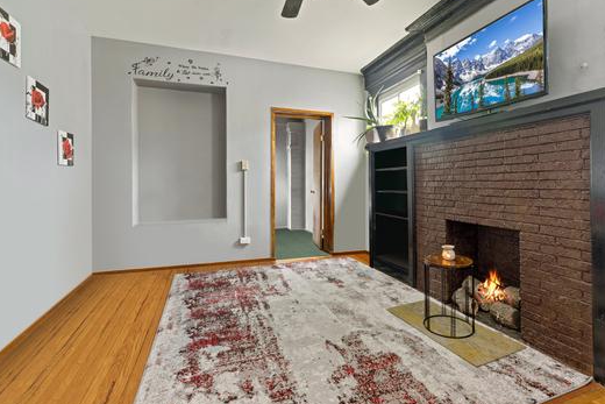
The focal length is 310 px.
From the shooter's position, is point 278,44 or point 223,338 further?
point 278,44

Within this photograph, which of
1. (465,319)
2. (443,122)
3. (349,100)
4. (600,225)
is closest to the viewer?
(600,225)

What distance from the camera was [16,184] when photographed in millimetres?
2293

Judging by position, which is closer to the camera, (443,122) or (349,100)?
(443,122)

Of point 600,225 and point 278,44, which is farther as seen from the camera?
point 278,44

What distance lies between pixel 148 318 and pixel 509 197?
2.88 metres

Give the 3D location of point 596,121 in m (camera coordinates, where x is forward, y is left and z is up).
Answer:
(1.43, -1.51, 0.41)

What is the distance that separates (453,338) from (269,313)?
1374mm

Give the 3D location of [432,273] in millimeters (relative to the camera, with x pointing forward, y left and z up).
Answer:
(2779, -1218, -658)

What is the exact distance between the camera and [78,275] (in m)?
3.41

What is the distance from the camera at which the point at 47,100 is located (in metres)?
2.72

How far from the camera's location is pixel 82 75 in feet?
11.6

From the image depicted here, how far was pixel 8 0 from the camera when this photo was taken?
222cm

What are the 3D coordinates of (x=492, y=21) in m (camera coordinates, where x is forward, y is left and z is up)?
(2.32, -1.55, 1.46)

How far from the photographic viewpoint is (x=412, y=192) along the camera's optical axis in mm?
3016

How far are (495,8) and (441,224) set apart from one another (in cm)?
188

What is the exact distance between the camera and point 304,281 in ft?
11.0

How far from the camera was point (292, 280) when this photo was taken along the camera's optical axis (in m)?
3.41

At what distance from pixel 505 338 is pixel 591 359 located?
478mm

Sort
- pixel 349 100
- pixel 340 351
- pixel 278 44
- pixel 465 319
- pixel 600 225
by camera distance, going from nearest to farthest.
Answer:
pixel 600 225 → pixel 340 351 → pixel 465 319 → pixel 278 44 → pixel 349 100

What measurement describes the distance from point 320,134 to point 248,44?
182cm

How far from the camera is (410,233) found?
10.0 feet

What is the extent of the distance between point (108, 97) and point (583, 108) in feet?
14.9
